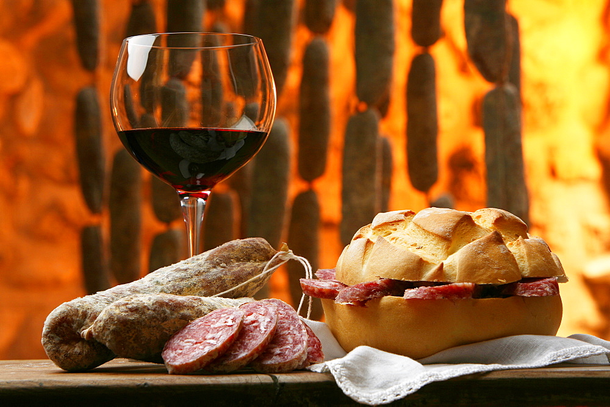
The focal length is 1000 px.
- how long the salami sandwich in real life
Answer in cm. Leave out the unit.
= 13.4
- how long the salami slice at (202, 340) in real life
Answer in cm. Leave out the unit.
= 4.6
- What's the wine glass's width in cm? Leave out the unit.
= 9.0
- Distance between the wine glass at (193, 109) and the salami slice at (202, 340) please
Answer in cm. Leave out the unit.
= 13.8
